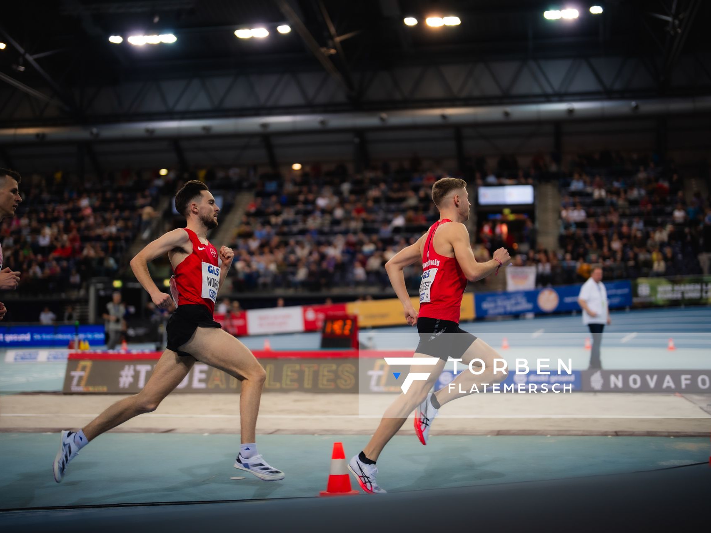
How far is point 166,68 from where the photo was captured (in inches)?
1132

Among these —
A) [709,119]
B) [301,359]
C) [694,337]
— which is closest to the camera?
[301,359]

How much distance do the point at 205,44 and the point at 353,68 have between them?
627 centimetres

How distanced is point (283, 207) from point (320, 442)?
72.3 ft

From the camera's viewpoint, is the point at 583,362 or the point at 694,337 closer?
the point at 583,362

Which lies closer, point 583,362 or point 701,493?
point 701,493

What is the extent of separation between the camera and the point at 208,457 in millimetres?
5690

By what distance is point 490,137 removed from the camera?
1139 inches

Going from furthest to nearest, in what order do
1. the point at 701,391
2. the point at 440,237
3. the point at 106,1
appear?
the point at 106,1 > the point at 701,391 > the point at 440,237

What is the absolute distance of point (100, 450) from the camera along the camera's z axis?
238 inches

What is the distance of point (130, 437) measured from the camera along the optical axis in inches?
263

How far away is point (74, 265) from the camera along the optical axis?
2497cm

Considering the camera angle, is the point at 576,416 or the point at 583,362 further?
the point at 583,362

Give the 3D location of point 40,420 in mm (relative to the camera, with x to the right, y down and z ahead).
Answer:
(-3883, 1896, 8050)

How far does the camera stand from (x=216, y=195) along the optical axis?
1206 inches

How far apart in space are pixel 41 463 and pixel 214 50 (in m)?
24.9

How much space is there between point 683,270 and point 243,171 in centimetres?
2102

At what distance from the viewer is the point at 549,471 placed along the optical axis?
4790 mm

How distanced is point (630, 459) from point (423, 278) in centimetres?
222

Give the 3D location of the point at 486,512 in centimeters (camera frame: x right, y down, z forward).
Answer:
(49, 92, 244)

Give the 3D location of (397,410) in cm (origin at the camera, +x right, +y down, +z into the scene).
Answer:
(28, 96, 435)

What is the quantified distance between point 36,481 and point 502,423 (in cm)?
460

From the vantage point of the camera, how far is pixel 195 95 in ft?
95.1
